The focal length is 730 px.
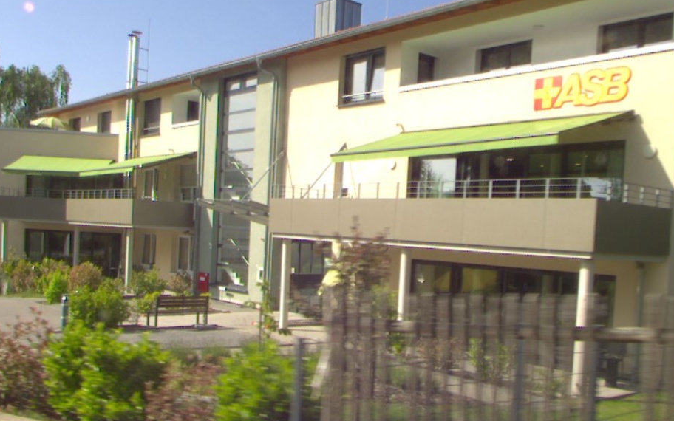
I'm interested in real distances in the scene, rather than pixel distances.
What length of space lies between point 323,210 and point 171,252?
14564 mm

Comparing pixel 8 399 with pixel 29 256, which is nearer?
pixel 8 399

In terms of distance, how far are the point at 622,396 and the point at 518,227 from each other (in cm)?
380

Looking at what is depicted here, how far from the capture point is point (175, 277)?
103 ft

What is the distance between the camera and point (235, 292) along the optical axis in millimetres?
27178

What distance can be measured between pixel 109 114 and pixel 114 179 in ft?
12.0

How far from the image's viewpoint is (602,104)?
54.7 ft

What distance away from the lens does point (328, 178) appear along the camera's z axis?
23826mm

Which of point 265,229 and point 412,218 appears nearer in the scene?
point 412,218

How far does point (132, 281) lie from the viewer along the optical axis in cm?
2771

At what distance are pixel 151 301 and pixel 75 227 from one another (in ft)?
49.5

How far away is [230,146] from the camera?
30.2 metres

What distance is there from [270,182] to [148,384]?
19.6 metres

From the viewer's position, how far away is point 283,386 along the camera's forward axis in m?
5.08

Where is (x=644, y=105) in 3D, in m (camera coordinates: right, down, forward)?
(6.62, -2.16, 15.93)

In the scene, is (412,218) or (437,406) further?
(412,218)

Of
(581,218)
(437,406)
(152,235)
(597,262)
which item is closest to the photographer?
(437,406)

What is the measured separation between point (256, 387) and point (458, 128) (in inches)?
610

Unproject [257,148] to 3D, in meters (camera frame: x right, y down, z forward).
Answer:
(-2.90, -2.15, 26.54)

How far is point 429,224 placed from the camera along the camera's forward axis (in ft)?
53.4

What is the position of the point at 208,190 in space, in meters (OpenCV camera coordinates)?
(-5.15, -0.76, 29.03)

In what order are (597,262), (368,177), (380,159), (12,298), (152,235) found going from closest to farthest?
1. (597,262)
2. (380,159)
3. (368,177)
4. (12,298)
5. (152,235)

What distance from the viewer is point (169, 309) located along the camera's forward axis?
19929mm
